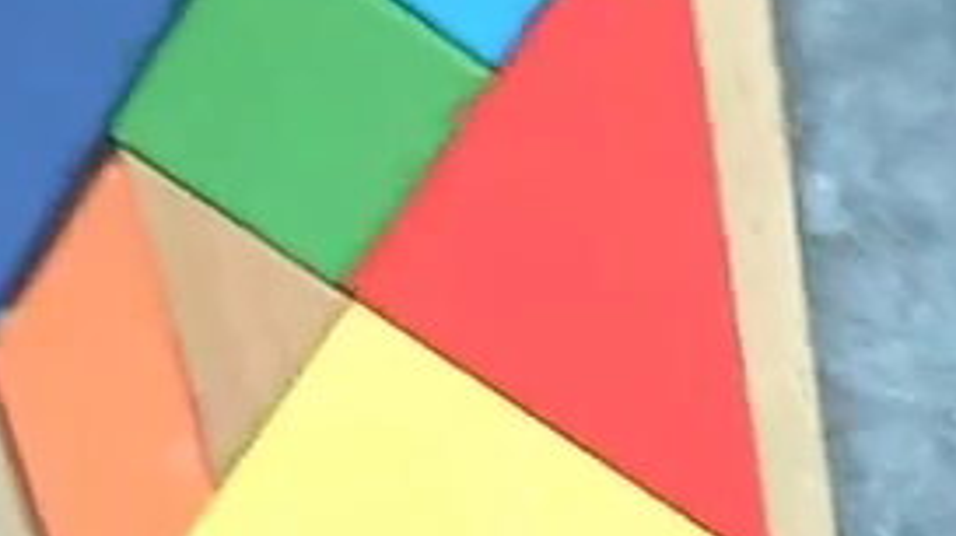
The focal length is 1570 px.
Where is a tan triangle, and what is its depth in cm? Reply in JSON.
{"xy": [239, 313], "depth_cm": 20.5}
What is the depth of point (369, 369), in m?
0.207
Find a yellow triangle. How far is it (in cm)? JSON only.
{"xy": [393, 506], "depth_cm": 21.4}
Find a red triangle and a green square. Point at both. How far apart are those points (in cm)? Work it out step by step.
Red triangle: pixel (583, 225), depth ≈ 19.9 cm
Green square: pixel (302, 89), depth ≈ 19.3 cm
Gap across the image ≈ 3.8 cm
Depth gap = 19.9 − 19.3 = 0.6 cm
Total distance = √(gap across the image² + depth gap²) = √(3.8² + 0.6²) = 3.8 cm
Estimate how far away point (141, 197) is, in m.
0.200
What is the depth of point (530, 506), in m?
0.213
